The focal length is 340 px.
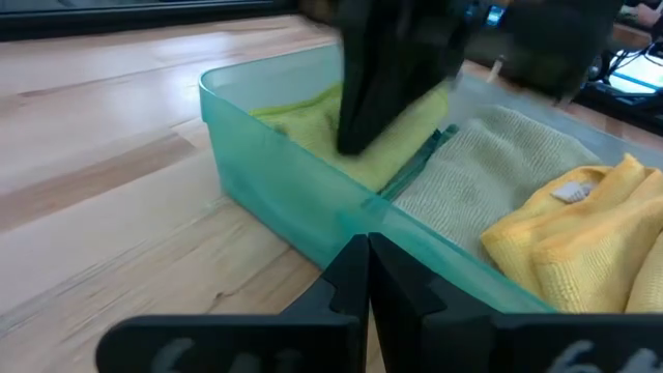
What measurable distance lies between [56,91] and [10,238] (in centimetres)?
15.2

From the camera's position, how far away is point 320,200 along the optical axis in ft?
0.48

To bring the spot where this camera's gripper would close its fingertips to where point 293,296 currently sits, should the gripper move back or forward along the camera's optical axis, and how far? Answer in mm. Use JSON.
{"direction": "forward", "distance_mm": 55}

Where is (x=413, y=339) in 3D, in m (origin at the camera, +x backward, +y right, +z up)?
(-0.062, 0.015, -0.028)

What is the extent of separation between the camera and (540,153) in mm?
238

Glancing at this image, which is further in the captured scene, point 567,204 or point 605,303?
point 567,204

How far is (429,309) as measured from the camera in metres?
0.06

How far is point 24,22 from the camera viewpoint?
297 mm

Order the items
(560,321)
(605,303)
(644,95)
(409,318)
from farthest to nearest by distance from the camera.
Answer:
1. (644,95)
2. (605,303)
3. (409,318)
4. (560,321)

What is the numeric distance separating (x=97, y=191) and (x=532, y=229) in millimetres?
238

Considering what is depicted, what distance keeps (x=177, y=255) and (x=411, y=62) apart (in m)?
0.15

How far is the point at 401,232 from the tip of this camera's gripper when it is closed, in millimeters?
22

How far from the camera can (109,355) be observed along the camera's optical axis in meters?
0.04

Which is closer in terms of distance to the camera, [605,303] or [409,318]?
[409,318]

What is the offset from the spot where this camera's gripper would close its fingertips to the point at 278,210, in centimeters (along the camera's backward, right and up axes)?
(-6.6, -3.9, 0.8)

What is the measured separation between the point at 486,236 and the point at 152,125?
0.776 feet

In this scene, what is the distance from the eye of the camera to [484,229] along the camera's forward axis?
19.4 centimetres

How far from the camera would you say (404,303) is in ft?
0.22

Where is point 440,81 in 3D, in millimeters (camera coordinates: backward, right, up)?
(-183, 58, 60)

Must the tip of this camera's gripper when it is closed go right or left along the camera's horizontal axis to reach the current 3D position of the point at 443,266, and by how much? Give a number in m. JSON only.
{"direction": "right", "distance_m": 0.029}

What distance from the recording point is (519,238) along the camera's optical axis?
164 mm

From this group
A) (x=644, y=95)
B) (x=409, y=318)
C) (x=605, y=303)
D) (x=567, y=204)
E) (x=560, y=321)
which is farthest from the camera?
(x=644, y=95)

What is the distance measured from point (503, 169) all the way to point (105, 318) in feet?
0.80

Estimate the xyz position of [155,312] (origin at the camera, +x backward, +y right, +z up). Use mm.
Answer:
(-146, -78, -53)

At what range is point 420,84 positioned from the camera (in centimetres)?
18.0

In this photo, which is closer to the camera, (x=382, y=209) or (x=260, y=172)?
(x=382, y=209)

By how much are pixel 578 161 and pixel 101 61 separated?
0.41 metres
